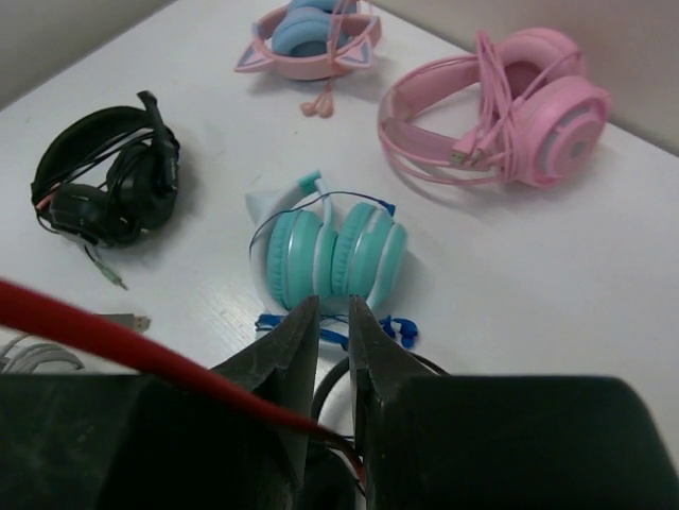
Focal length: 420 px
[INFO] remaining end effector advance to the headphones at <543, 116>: 243 mm
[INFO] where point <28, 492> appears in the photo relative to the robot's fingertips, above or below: below
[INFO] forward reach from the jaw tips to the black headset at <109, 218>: 194 mm
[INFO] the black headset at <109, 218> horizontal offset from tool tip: left: 223 mm
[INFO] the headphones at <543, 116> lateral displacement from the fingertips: right: 174 mm
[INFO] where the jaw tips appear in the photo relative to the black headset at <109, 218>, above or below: below
